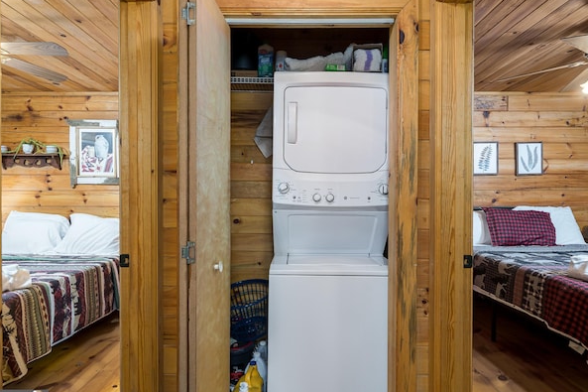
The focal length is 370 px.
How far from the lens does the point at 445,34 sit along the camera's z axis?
1.44m

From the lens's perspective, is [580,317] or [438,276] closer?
[438,276]

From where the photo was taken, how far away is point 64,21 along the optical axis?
2.44m

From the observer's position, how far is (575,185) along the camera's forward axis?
151 inches

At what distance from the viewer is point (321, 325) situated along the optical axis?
70.7 inches

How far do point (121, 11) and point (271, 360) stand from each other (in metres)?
1.66

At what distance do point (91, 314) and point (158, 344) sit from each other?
1756mm

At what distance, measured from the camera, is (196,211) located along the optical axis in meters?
1.24

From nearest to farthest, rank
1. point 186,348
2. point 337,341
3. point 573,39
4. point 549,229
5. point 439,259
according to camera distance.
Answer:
point 186,348 → point 439,259 → point 337,341 → point 573,39 → point 549,229

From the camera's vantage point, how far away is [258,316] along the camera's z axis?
2.18m

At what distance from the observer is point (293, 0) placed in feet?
5.07

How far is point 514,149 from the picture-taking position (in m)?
3.80

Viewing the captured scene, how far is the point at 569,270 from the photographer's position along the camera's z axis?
2.21 metres

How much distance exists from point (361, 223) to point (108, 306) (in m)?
2.32

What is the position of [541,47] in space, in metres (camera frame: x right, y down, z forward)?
(1.91, -1.15, 2.78)

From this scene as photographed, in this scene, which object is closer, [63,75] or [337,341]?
[337,341]

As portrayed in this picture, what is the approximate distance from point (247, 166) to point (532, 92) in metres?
3.30

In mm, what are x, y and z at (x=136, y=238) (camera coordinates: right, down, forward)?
(-599, 162, 1403)

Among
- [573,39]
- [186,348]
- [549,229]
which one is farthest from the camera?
[549,229]

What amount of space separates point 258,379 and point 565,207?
3.65m

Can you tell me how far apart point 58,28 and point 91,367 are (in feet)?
7.62

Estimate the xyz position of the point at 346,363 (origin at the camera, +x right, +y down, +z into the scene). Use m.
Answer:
(0.26, 0.82, 1.77)

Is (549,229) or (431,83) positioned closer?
(431,83)
